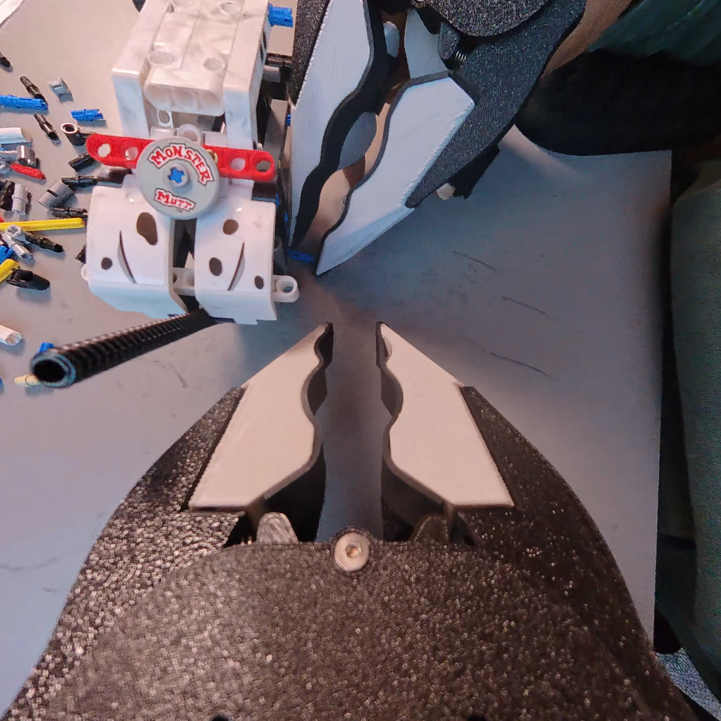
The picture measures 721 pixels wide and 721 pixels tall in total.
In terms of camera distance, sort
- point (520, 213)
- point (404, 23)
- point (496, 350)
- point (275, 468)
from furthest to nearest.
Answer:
point (520, 213) > point (496, 350) > point (404, 23) > point (275, 468)

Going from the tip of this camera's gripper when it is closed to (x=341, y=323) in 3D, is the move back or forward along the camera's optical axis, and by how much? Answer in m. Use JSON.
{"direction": "forward", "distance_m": 0.020}

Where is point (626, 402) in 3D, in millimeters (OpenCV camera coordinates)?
(156, 25, 178)

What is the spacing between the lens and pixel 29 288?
6.24 inches

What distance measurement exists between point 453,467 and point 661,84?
31.7cm

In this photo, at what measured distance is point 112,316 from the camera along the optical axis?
6.31 inches

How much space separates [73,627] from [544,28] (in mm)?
180

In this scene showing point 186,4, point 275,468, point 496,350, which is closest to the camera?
point 275,468

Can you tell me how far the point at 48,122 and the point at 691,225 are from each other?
0.383m

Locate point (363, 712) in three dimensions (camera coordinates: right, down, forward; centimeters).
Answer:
(0.0, 4.3, 3.7)

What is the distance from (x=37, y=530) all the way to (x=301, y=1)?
0.247m

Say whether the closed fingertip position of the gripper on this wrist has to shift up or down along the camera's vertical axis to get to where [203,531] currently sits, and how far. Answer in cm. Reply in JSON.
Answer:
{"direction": "down", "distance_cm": 4.7}

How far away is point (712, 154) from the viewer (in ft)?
0.765

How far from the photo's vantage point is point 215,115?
0.098m

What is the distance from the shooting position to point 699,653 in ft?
0.604

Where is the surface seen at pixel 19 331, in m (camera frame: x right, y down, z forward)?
(-0.174, -0.015, 0.154)

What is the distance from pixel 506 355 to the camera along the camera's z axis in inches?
6.99

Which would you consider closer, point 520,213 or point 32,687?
point 32,687

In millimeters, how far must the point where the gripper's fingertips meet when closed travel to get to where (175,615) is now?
123

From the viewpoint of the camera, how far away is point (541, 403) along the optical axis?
173 millimetres

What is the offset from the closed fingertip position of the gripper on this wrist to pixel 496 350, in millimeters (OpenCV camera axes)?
(80, 9, 25)

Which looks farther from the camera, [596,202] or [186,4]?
[596,202]

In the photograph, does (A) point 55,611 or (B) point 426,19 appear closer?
(B) point 426,19

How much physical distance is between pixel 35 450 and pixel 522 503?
0.204 meters

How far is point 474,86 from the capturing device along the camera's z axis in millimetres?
105

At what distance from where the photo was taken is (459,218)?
195 mm

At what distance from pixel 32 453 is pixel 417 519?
183 mm
